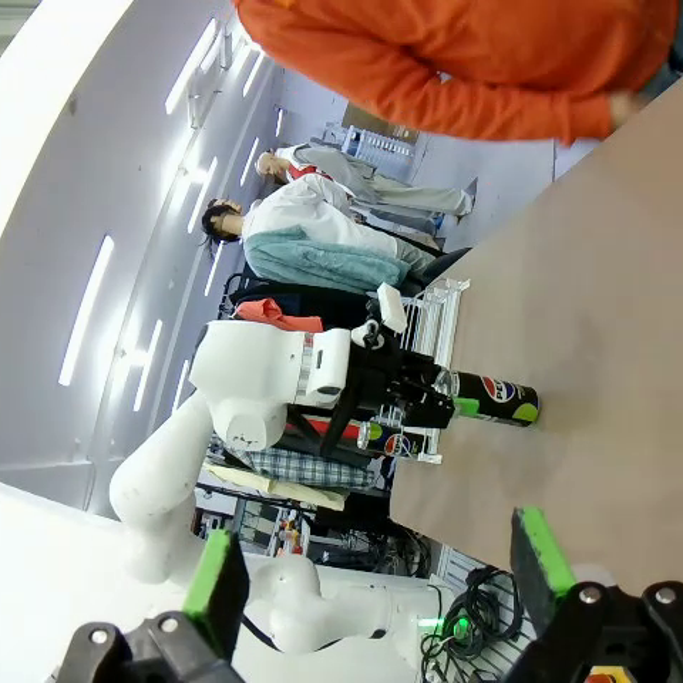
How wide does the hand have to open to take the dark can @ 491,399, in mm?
About 52mm
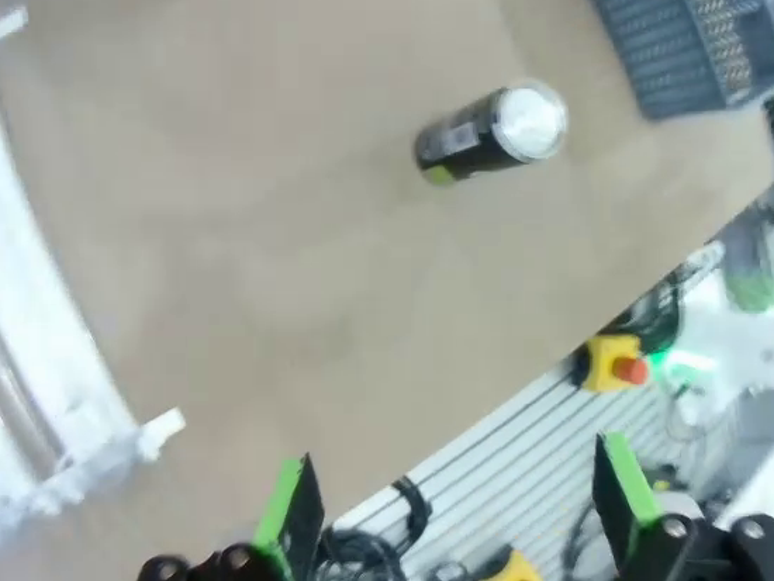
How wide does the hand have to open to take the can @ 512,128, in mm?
About 50mm
